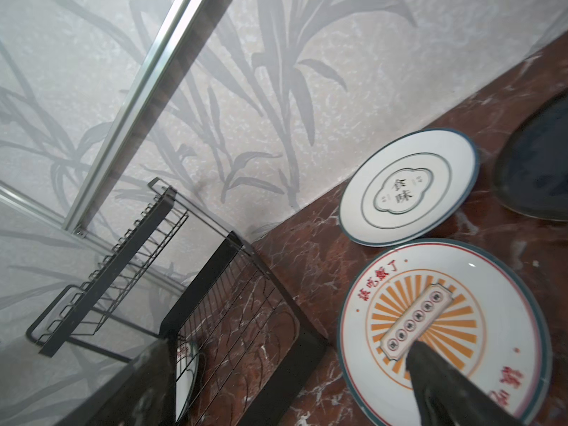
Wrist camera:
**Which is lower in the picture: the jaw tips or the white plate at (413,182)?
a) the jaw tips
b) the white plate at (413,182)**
a

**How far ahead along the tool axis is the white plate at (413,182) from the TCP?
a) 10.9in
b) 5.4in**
a

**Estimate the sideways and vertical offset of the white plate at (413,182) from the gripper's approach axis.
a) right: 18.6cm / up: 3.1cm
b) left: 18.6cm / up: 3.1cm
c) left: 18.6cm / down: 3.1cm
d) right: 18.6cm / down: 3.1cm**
d

